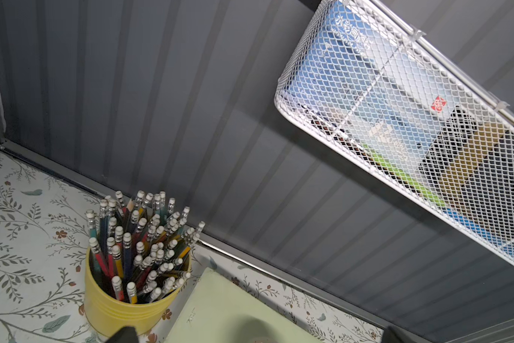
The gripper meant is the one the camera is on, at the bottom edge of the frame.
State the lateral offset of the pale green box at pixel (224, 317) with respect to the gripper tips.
Left 5.5cm.

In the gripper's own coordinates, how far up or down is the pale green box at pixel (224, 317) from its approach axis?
Down 27.2cm.

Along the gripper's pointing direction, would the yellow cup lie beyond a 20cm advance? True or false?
False.

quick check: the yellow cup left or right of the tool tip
Left.

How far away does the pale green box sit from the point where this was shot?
42.1cm.

